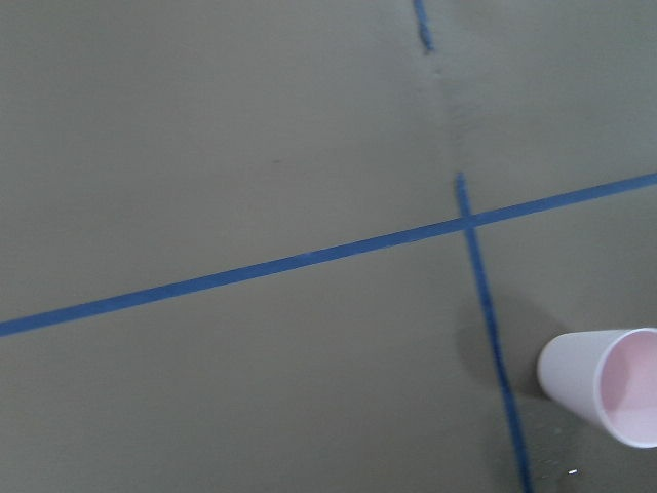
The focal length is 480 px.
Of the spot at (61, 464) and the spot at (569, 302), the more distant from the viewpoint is the spot at (569, 302).
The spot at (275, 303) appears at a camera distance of 36 centimetres.
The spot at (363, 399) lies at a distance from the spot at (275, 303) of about 10 centimetres.
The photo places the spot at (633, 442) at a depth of 30 centimetres.
